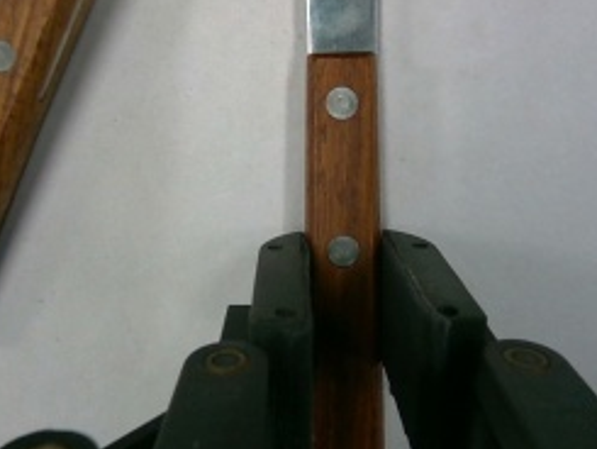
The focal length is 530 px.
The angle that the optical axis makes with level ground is 85°.
